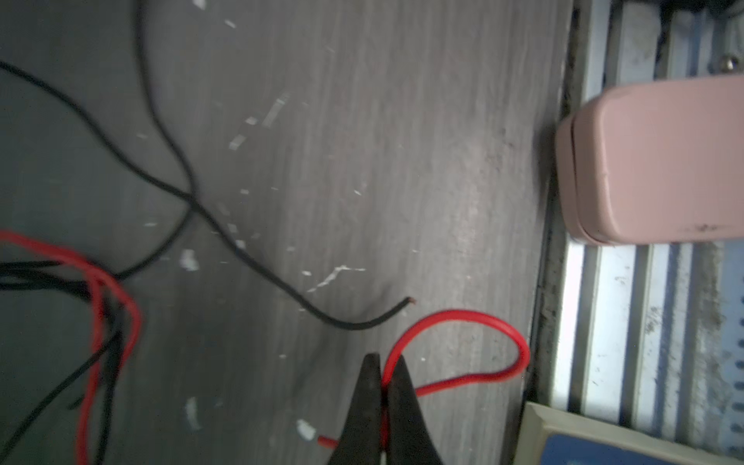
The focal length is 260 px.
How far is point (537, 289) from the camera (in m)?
0.148
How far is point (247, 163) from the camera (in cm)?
14.0
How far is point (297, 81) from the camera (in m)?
0.143
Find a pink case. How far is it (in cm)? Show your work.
Position in the image: (649, 149)
Endpoints: (648, 84), (655, 242)
Span in pixels = sqrt((655 - 648)**2 + (242 - 84)**2) = 158 px
Real span ~ 6.8 cm
Distance = focal length * real span / span in pixels = 260 * 6.8 / 158 = 11.2 cm
